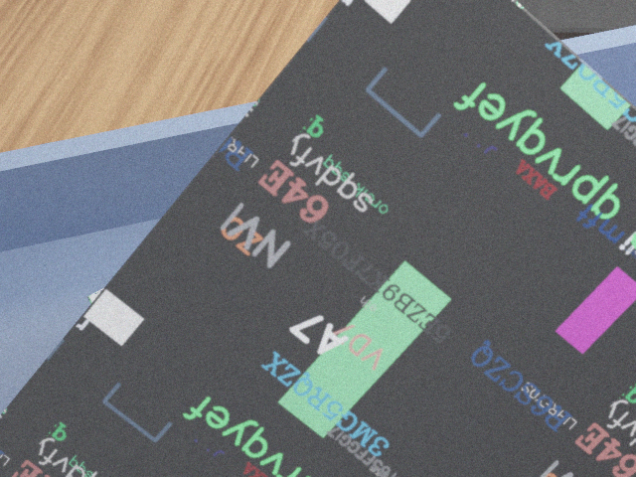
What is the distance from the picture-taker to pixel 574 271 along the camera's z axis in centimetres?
30.2

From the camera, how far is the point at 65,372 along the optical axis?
12.47 inches

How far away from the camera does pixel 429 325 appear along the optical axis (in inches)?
12.12

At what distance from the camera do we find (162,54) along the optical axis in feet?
2.070

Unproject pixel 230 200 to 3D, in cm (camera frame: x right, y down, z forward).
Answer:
(-2.7, -1.2, 30.1)

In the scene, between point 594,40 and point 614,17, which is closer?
point 594,40

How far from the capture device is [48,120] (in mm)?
606

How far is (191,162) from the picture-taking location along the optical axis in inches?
20.69

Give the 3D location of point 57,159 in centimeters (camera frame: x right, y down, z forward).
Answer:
(-13.2, -4.0, 49.8)

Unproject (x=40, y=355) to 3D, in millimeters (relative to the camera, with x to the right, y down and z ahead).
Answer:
(-147, 62, 522)

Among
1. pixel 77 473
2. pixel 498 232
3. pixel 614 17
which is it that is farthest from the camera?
pixel 614 17

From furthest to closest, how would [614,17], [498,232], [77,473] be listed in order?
1. [614,17]
2. [77,473]
3. [498,232]

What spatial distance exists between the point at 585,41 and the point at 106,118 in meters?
0.287

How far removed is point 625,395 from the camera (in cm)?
31.1

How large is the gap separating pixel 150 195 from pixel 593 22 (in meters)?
0.297

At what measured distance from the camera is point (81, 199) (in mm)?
531

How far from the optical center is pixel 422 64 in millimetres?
288

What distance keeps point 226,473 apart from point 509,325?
10.4 centimetres

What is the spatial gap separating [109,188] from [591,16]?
319 millimetres

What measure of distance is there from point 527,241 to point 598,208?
0.077 ft

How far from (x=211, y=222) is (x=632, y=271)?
0.130 m

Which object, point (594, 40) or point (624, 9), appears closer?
point (594, 40)

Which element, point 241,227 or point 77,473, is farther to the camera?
point 77,473
